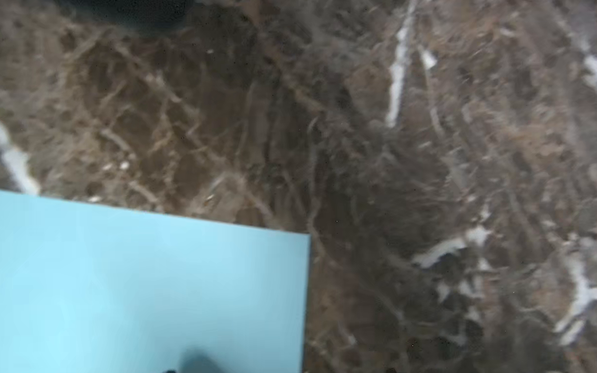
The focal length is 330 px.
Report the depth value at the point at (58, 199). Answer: ~4.0in
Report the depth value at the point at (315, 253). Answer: ~4.9in
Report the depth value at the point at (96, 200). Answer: ~4.2in
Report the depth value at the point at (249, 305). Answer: ~4.4in
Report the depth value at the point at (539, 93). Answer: ~7.1in
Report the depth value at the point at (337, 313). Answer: ~4.8in
